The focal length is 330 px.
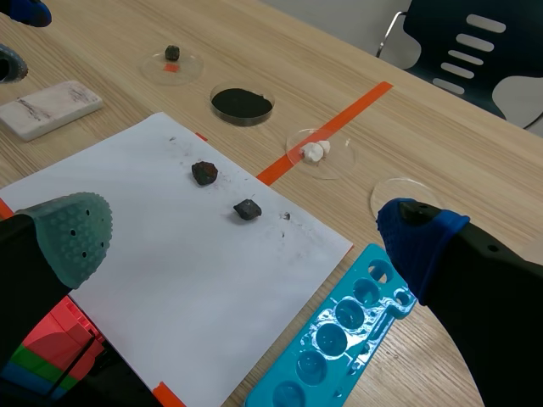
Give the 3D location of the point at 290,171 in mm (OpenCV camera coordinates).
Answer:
(16, -36, 401)

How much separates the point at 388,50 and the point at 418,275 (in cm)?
124.6

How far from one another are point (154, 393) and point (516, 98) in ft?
4.106

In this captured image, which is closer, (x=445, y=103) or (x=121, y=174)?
(x=121, y=174)

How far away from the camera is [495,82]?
100.3 cm

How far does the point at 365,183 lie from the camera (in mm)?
406

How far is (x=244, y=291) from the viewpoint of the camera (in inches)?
11.87

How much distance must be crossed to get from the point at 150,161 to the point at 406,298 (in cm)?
30.8

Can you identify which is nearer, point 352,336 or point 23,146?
point 352,336

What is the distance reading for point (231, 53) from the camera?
552mm

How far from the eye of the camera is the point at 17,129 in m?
0.367

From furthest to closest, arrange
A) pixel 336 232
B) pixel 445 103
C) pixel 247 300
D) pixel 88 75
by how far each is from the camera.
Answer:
pixel 445 103 > pixel 88 75 > pixel 336 232 > pixel 247 300

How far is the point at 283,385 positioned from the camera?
246mm

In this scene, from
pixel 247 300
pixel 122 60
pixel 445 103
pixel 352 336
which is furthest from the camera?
pixel 445 103

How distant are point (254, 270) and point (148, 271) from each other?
0.097 meters

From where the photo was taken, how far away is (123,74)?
48.0 centimetres

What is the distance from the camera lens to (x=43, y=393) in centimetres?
23.5

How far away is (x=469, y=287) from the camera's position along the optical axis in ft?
0.257

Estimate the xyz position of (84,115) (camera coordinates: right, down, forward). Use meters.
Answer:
(-0.243, -0.109, 0.415)

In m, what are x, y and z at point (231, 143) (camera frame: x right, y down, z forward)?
(-0.058, -0.073, 0.418)

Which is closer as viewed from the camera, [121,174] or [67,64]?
[121,174]

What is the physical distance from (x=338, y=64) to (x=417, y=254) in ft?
1.791

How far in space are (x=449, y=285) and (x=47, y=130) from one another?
0.446 metres
